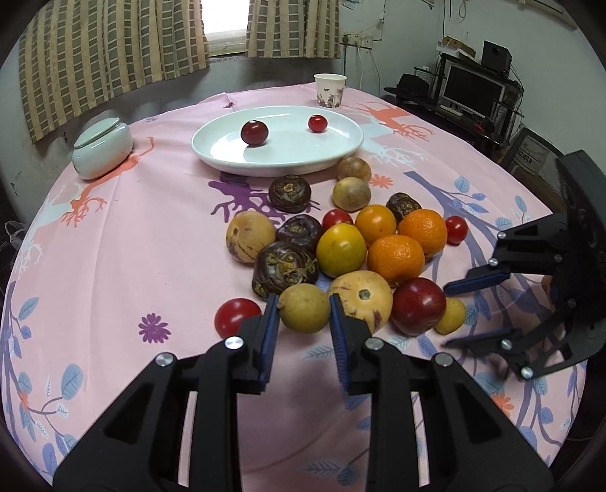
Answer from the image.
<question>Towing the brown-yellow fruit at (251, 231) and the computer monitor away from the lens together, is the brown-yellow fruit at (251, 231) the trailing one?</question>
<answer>yes</answer>
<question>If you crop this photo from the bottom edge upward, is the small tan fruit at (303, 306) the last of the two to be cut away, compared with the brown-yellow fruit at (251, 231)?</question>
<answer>no</answer>
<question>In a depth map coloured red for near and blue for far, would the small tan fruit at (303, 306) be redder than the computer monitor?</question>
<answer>yes</answer>
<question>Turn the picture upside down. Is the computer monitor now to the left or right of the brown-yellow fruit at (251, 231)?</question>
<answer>left</answer>
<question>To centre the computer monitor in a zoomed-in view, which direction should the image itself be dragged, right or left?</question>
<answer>left</answer>
